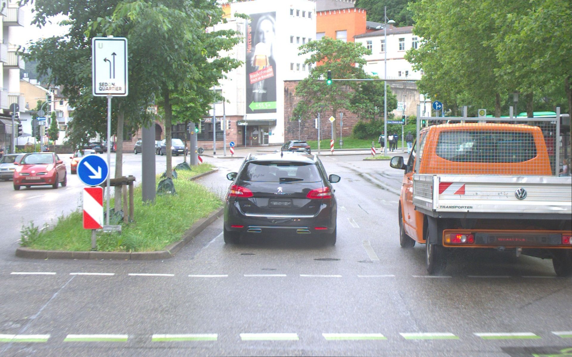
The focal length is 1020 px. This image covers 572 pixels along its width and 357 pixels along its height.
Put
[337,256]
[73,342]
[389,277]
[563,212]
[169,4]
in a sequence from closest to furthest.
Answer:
[73,342]
[563,212]
[389,277]
[337,256]
[169,4]

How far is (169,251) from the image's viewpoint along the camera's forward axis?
46.2ft

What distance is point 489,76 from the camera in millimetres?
43299

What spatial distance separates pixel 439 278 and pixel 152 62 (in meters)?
5.87

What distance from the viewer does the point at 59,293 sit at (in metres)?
10.6

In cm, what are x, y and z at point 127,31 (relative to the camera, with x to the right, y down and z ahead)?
(-217, -198, 1415)

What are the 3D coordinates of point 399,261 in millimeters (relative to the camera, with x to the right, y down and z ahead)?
(1641, 1216, 14482)

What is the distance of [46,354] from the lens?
25.4ft

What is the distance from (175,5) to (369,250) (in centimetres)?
480

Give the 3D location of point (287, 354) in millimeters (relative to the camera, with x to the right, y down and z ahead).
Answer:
(29, 1354, 7722)

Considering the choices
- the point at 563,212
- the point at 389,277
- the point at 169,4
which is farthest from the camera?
the point at 169,4

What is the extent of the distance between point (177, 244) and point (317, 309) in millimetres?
5216

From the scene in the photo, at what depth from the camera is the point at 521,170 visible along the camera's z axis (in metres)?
13.3

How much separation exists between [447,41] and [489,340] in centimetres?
4037

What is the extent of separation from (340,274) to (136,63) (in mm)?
4406

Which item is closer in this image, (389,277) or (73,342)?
(73,342)

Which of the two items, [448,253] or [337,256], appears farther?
[337,256]

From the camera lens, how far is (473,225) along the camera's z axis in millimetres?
11423

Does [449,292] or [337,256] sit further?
[337,256]

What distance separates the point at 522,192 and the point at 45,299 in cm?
520

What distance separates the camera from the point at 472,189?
11.1 metres

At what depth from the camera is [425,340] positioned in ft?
27.8

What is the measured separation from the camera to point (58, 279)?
11695 mm
